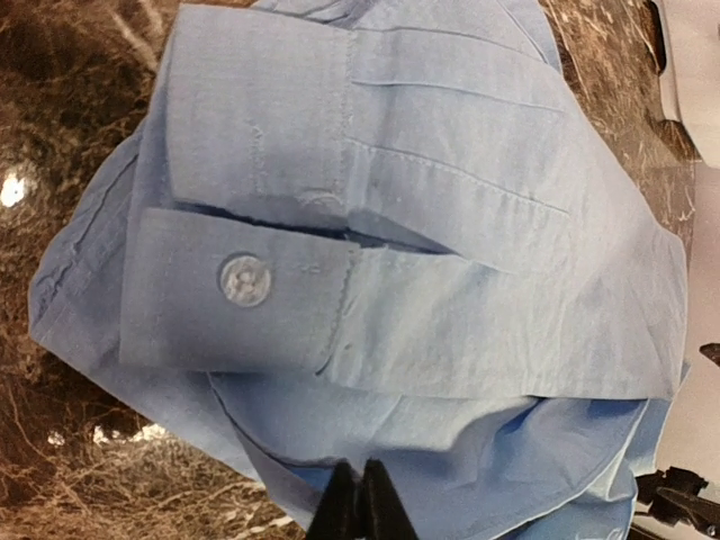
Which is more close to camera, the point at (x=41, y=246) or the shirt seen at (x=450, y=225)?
point at (x=41, y=246)
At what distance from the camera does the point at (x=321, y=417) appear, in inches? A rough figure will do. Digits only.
4
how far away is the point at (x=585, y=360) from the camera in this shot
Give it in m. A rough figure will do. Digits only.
0.18
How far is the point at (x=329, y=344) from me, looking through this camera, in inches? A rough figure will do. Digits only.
4
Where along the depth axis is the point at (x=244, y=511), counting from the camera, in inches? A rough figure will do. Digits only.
5
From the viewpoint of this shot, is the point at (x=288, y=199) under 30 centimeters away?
Yes.
